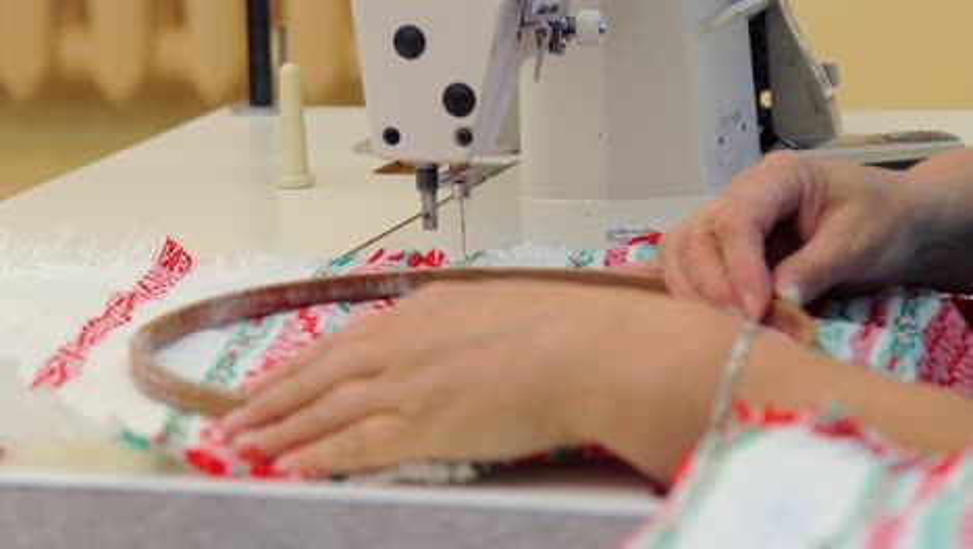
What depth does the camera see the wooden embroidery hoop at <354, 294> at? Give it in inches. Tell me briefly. The distance between the lens and the wooden embroidery hoop at <354, 294> is 40.1 inches.
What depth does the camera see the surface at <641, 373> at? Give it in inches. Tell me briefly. The distance between the lens and the surface at <641, 373> is 31.1 inches.
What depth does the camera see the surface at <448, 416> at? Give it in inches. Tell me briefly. The distance between the lens and the surface at <448, 416> is 31.6 inches.
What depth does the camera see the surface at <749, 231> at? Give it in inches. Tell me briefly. The distance between the lens and the surface at <749, 231> is 39.4 inches.
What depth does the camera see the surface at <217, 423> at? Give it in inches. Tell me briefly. The distance between the lens and the surface at <217, 423> is 33.5 inches.
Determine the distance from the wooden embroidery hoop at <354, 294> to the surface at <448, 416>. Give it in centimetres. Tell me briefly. Going straight from the wooden embroidery hoop at <354, 294> to the surface at <448, 416> covers 22.0 centimetres.
